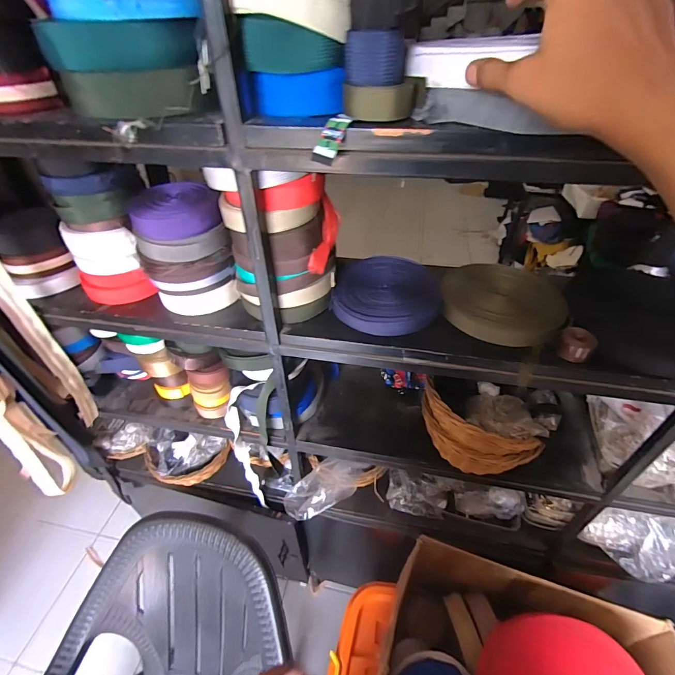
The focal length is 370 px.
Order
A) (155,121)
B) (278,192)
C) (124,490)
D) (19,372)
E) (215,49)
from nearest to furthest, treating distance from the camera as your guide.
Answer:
(215,49), (155,121), (278,192), (19,372), (124,490)

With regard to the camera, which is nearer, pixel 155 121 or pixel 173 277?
pixel 155 121

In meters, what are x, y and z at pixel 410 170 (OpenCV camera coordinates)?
(0.076, -0.174, 0.382)

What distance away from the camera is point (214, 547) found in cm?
81.9

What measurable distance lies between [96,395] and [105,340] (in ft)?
0.393

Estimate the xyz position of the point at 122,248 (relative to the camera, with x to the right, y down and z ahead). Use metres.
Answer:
(-0.328, -0.135, 0.558)

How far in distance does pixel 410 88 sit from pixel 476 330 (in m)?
0.309

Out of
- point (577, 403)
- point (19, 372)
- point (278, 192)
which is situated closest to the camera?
point (278, 192)

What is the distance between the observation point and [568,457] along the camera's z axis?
68.1cm

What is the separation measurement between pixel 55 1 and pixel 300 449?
0.685 m

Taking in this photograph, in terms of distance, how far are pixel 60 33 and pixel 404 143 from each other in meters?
0.349

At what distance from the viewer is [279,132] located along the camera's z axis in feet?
1.188

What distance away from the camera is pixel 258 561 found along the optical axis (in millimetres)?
783

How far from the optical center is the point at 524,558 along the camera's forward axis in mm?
805

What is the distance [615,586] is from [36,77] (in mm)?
1771

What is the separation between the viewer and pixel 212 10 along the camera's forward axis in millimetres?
295

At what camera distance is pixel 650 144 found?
0.196 m

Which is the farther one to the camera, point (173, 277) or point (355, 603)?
point (355, 603)

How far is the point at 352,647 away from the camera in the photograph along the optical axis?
86.3cm

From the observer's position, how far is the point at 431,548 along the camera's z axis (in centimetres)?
71.3

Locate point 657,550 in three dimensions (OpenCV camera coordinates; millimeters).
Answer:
(594, 395, 681)

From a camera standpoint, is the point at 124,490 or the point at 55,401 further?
the point at 124,490

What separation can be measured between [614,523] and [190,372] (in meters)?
0.902
